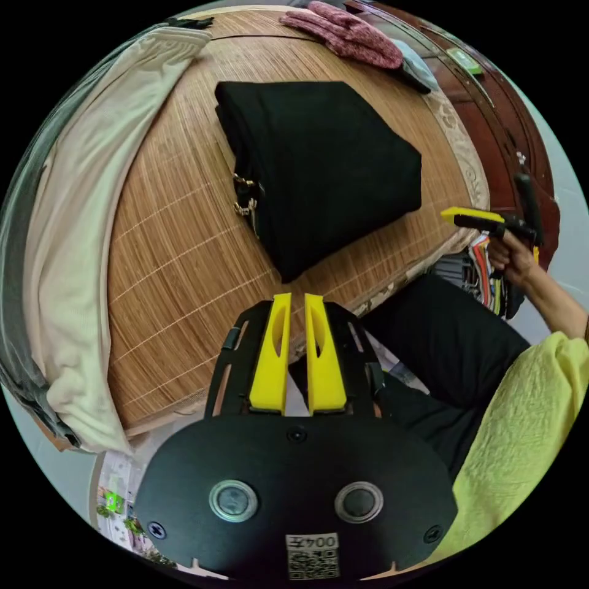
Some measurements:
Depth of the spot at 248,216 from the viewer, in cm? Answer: 17.6cm
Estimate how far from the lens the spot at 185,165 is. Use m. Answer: 0.143m
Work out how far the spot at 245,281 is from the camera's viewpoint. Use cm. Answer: 19.5cm
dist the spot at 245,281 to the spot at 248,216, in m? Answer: 0.074m
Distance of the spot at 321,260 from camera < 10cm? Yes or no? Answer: No
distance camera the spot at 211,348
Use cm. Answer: 19.5cm
